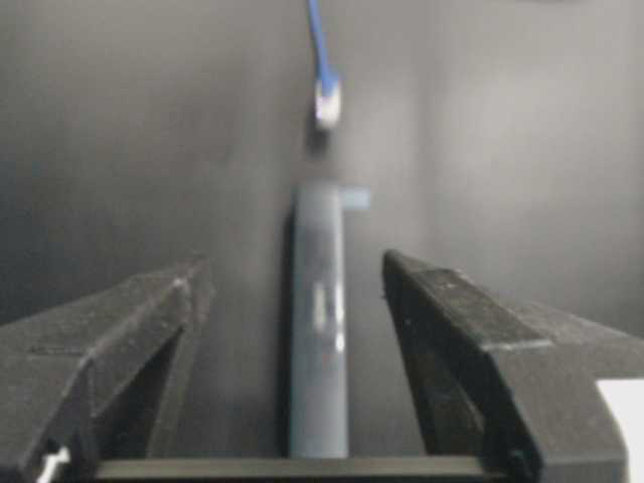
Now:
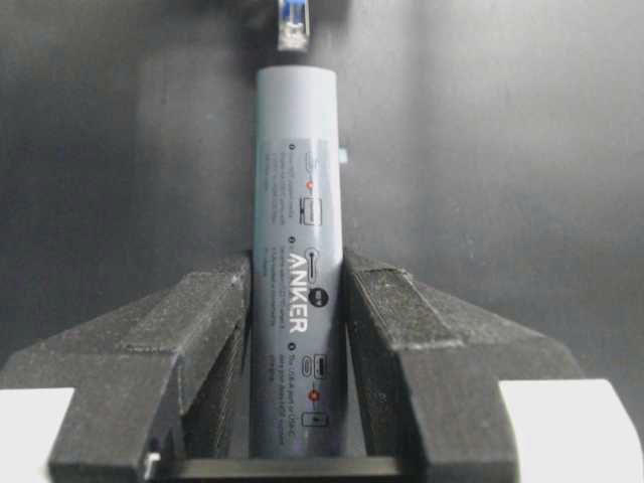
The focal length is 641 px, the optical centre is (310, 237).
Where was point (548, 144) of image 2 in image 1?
[530, 204]
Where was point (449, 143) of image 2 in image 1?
[451, 202]
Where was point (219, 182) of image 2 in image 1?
[269, 222]
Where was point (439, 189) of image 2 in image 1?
[444, 236]
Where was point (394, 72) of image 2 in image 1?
[407, 150]
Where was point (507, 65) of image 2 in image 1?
[495, 148]
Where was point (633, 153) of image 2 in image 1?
[597, 210]
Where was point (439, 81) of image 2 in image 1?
[442, 157]
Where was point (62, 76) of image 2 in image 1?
[151, 143]
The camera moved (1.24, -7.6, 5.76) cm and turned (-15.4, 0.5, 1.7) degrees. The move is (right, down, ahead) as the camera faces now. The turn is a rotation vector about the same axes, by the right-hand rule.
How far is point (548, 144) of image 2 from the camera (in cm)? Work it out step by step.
Same point in image 1: (530, 204)
Lens distortion: small
With the camera's turn undone = (530, 204) rotated by (15.4, -0.5, -1.7) degrees = (532, 18)
Shift in y = 18 - 144 = -126 px
Pixels from centre = 18 - 237 = -219 px
Depth = (focal length × move down - pixels from centre × move ahead) / shift = (641 × (-7.6) - (-219) × 5.76) / (-126) = (-4871.6 - (-1261.44)) / (-126) = -3610.16 / (-126) = 28.7 cm
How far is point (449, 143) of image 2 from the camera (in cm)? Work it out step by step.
Same point in image 1: (451, 202)
Lens distortion: small
With the camera's turn undone = (451, 202) rotated by (15.4, -0.5, -1.7) degrees = (449, 18)
Shift in y = 18 - 143 = -125 px
Pixels from centre = 18 - 237 = -219 px
Depth = (focal length × move down - pixels from centre × move ahead) / shift = (641 × (-7.6) - (-219) × 5.76) / (-125) = (-4871.6 - (-1261.44)) / (-125) = -3610.16 / (-125) = 28.9 cm
